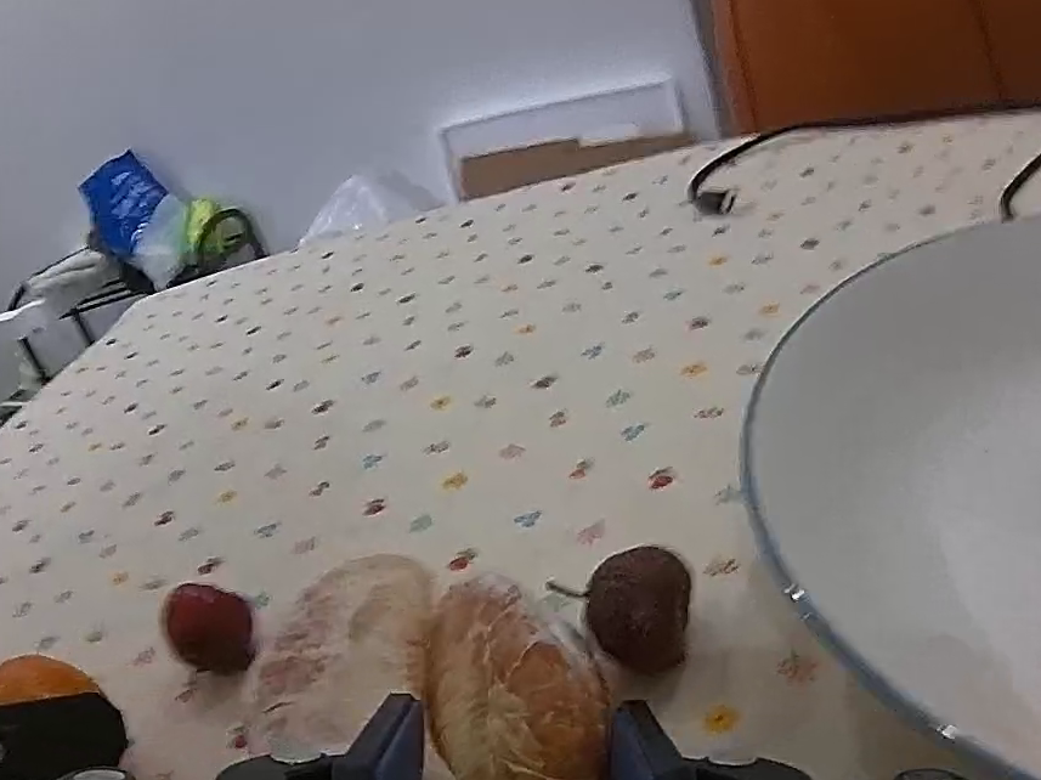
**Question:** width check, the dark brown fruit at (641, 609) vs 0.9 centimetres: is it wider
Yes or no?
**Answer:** yes

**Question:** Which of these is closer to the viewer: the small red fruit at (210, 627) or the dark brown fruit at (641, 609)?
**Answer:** the dark brown fruit

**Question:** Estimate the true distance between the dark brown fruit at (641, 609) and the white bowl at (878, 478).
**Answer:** approximately 6.1 centimetres

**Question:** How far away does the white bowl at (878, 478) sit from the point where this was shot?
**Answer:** approximately 18.8 centimetres

